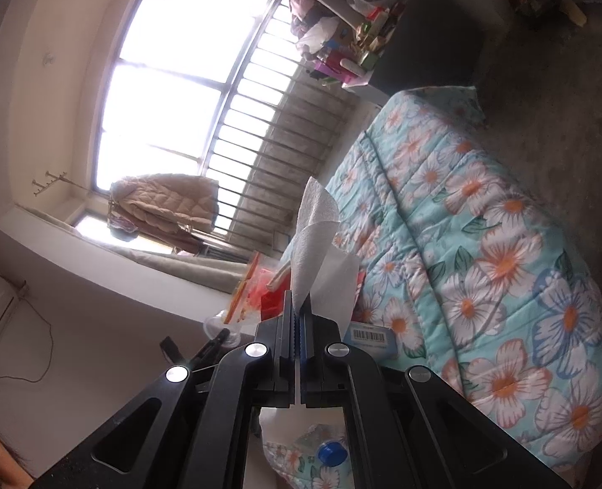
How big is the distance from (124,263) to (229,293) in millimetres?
726

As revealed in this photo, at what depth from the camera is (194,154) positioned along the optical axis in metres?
2.254

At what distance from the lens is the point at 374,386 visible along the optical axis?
2.41 inches

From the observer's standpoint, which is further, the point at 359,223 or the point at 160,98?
the point at 160,98

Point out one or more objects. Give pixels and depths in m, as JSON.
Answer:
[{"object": "blue bottle cap", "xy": [331, 454], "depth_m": 0.213}, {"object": "white paper napkin", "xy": [315, 246], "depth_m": 0.122}]

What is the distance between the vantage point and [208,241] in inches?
81.30

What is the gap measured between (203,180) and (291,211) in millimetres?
944

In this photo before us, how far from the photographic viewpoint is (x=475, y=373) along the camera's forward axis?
15.2 cm

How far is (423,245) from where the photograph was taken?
0.262 m

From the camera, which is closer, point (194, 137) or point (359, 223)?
point (359, 223)

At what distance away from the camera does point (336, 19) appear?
1.005m

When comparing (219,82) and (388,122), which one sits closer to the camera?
(388,122)

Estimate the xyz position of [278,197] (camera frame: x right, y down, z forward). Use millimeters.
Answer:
(-224, -464, 2493)

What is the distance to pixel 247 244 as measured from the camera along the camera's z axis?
2787mm

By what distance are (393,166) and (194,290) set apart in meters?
1.457

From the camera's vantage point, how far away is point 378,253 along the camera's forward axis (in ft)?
1.068

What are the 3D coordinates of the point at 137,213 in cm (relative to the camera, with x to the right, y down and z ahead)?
(-131.8, -24.4, 176.4)

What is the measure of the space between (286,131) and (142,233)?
1558mm
